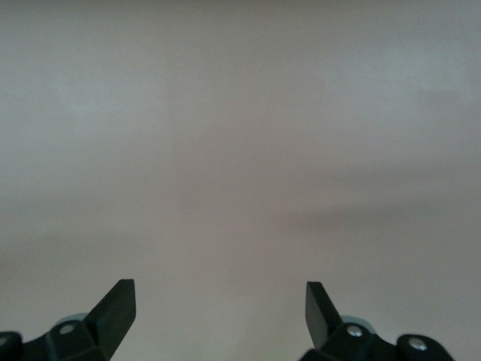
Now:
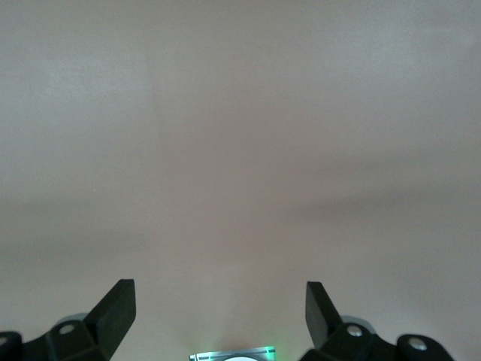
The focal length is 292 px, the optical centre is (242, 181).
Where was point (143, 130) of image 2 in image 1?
[165, 172]
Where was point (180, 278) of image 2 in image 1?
[192, 313]
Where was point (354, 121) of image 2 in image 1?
[364, 171]
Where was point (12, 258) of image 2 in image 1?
[31, 287]
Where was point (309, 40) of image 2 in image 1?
[324, 97]
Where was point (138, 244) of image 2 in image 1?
[153, 279]
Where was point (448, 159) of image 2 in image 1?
[452, 209]
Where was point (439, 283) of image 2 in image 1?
[444, 329]
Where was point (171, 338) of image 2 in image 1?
out of view
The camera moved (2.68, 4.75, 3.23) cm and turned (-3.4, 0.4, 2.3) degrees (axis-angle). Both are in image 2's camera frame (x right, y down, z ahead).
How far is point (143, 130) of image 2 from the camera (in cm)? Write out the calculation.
Match in image 1: (165, 172)
Lens distortion: small
Without the rotation = (165, 172) rotated by (3.4, -0.4, -2.3) degrees = (162, 158)
Disparity in y = 158 − 130 = 28 px
Pixels from centre = 158 − 181 = -23 px
Depth = (focal length × move down − pixels from centre × move ahead) ÷ disparity = (292 × 4.75 − (-23) × 3.23) ÷ 28 = (1387 − (-74.29)) ÷ 28 = 1461.29 ÷ 28 = 52.2 cm
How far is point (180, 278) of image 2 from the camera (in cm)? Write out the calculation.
Match in image 1: (192, 313)
Lens distortion: small
Without the rotation = (192, 313) rotated by (3.4, -0.4, -2.3) degrees = (196, 295)
Disparity in y = 295 − 278 = 17 px
Pixels from centre = 295 − 181 = 114 px
Depth = (focal length × move down − pixels from centre × move ahead) ÷ disparity = (292 × 4.75 − 114 × 3.23) ÷ 17 = (1387 − 368.22) ÷ 17 = 1018.78 ÷ 17 = 59.9 cm
